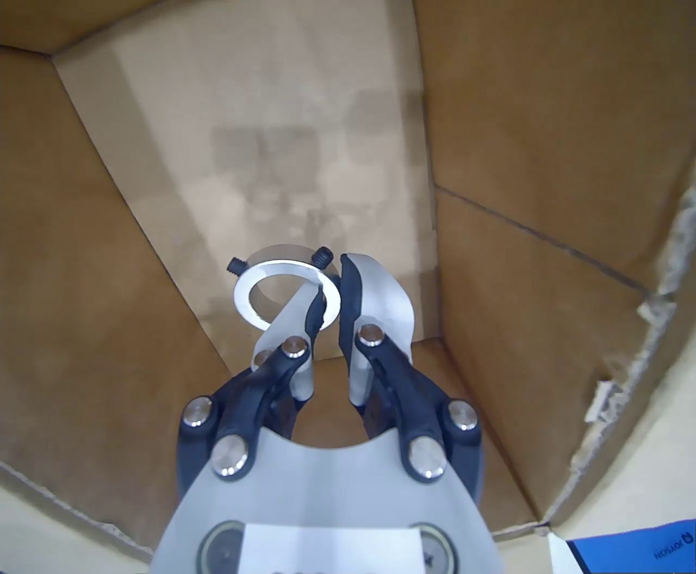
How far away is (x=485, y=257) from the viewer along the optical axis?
0.135m

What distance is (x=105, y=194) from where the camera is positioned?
0.167m

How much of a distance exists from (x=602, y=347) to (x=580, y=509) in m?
0.090

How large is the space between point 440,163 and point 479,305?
92 mm

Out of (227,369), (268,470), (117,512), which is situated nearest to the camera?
(268,470)

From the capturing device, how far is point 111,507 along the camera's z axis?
122 mm

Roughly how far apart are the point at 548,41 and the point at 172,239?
0.233m

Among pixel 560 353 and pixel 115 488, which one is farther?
pixel 115 488

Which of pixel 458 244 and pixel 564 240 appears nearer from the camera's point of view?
pixel 564 240

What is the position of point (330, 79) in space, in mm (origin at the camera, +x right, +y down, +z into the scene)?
(-3, -118, 151)

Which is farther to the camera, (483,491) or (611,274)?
(483,491)

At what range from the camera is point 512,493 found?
5.42 inches

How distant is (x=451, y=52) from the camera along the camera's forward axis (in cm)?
11.2

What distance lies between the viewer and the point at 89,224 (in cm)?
15.2

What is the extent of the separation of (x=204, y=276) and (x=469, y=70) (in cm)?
22.0

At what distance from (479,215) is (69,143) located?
0.794ft

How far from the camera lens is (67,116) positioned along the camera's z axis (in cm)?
14.6

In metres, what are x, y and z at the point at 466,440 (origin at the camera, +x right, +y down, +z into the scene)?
(0.033, 0.041, 0.061)

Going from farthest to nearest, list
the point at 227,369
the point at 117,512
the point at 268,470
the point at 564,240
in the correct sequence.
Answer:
1. the point at 227,369
2. the point at 117,512
3. the point at 564,240
4. the point at 268,470

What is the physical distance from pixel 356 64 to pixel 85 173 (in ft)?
0.596

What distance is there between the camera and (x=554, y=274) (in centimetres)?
8.7

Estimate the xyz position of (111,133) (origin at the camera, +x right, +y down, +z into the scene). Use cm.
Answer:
(-14.7, -9.3, 16.1)

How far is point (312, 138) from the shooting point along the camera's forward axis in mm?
167
